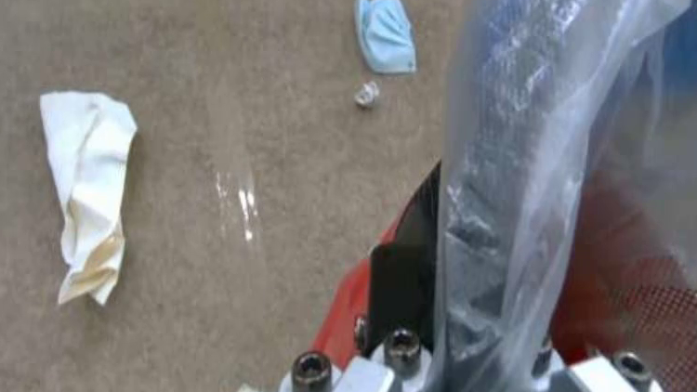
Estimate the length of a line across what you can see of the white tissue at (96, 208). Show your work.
True span ≈ 20.7 cm
Edges: (86, 93), (105, 301)
Span in pixels = √((105 − 86)² + (301 − 93)²) = 209 px
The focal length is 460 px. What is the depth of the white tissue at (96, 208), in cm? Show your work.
Depth = focal length × true span ÷ span in pixels = 460 × 20.7 ÷ 209 = 45.6 cm
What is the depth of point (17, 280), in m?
0.447
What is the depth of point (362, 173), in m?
0.566
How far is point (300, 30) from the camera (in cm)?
66.4
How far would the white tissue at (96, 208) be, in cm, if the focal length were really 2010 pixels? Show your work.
Depth = focal length × true span ÷ span in pixels = 2010 × 20.7 ÷ 209 = 199.1 cm
